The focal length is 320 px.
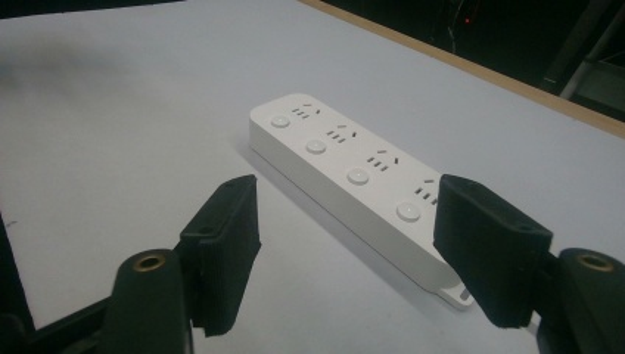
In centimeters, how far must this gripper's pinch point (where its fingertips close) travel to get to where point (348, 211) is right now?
10.9

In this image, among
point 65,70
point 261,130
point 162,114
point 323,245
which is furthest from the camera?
point 65,70

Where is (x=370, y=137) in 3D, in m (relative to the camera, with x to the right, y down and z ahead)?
(0.047, -0.031, 0.256)

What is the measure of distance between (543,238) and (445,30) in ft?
7.089

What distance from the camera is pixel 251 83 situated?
372 mm

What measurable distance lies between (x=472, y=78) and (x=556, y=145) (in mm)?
146

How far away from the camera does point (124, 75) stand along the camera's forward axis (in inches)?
14.07

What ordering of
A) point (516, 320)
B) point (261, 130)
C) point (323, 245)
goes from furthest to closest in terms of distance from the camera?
point (261, 130)
point (323, 245)
point (516, 320)

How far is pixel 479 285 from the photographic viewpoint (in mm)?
79

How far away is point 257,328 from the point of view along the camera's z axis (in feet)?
0.565

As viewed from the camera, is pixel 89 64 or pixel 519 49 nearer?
pixel 89 64

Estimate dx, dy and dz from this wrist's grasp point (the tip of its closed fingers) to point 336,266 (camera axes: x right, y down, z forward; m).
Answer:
(0.007, 0.051, 0.093)

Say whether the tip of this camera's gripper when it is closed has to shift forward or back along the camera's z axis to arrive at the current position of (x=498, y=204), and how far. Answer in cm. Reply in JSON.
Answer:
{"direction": "back", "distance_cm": 3.1}

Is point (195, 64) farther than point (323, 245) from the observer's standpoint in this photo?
Yes

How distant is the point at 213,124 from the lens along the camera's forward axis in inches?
11.99

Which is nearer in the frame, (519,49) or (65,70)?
(65,70)

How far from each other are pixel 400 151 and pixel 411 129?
0.095m

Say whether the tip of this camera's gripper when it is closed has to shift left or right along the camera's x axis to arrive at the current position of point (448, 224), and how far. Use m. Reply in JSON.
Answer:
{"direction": "right", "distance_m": 0.030}

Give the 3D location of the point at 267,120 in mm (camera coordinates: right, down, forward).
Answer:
(-36, -46, 263)

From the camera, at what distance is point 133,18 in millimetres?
493

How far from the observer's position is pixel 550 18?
1.572 metres

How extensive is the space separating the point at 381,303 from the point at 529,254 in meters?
0.135

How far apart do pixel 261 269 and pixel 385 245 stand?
0.079 meters

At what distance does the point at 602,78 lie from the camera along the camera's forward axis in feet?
3.835

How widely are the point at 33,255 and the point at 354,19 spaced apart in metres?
0.608

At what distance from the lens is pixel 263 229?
22.1cm

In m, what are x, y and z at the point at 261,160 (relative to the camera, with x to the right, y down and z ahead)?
(-0.043, -0.014, 0.273)
